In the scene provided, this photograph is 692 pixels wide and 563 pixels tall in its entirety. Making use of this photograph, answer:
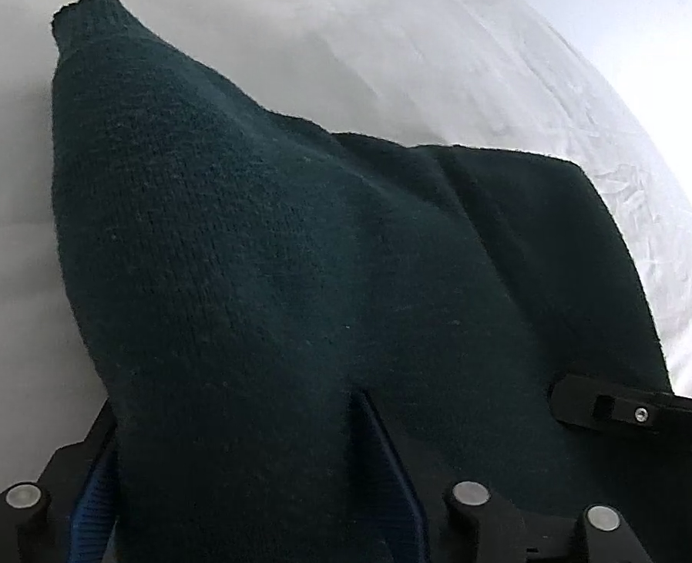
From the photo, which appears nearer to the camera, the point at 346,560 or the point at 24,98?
the point at 346,560

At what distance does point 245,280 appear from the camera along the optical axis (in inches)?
4.19

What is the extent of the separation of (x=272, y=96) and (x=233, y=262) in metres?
0.165

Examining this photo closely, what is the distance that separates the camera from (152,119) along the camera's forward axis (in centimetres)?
11.3

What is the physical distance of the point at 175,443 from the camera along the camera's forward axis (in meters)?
0.088

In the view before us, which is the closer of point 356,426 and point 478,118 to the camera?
point 356,426

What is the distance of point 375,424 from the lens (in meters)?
0.105

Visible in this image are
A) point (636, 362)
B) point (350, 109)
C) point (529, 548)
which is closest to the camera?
point (529, 548)

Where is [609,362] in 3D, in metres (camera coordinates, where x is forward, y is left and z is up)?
(0.177, -0.112, -0.032)

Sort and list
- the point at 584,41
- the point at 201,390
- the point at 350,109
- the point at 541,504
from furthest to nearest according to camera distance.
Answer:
the point at 584,41 > the point at 350,109 > the point at 541,504 > the point at 201,390

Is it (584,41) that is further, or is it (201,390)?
(584,41)

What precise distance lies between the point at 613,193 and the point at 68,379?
0.416 meters

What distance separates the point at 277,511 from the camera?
0.292 ft

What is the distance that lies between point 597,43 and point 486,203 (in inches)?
61.93

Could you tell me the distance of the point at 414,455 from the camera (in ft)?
0.309

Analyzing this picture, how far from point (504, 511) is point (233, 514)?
53 millimetres

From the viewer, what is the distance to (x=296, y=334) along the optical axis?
0.112m

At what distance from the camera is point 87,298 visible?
0.101 m

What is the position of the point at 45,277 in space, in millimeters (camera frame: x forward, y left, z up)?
(140, 101, 2)

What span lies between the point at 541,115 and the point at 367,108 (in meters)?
0.211

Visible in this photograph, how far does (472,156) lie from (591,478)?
0.499ft

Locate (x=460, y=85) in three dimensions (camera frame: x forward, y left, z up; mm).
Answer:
(348, -95, 151)

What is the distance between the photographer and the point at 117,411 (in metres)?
0.093
